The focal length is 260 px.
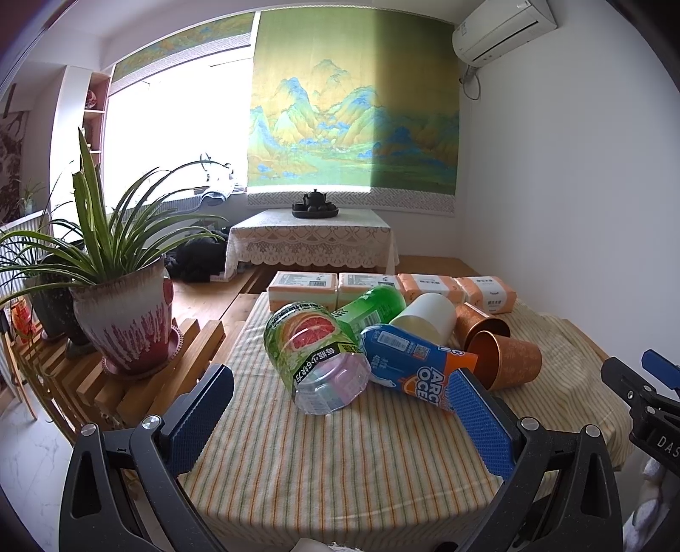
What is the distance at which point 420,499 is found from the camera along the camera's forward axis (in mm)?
153

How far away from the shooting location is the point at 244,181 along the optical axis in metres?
1.657

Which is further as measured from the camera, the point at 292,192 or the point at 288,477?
the point at 292,192

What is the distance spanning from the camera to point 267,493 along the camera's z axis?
0.157 meters

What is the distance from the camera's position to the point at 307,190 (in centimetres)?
169.1

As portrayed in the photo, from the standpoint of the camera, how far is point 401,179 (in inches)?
65.68

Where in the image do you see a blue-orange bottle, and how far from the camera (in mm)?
(412, 365), 243 mm

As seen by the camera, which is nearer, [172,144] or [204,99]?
[204,99]

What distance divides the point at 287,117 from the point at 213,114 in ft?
2.194

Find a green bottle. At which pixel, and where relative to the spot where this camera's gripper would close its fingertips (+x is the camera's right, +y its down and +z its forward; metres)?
(374,308), offset (0.044, -0.009, 0.209)

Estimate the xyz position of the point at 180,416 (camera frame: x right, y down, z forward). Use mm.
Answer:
(-53, 42, 66)

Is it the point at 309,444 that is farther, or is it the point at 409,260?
the point at 409,260

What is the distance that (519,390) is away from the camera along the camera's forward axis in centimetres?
26.0

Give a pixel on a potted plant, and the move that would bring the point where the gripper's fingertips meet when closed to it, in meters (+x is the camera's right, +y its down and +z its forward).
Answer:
(127, 323), offset (-0.254, 0.006, 0.101)

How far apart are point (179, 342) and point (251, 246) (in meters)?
0.831

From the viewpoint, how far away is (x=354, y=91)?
1.393 metres

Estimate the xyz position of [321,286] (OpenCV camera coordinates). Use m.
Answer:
(-0.032, -0.004, 0.424)

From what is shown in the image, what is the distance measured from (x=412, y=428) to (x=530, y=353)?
0.168m

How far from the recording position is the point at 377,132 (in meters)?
1.526

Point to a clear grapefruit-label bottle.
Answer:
[314,357]

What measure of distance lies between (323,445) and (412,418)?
0.314 ft
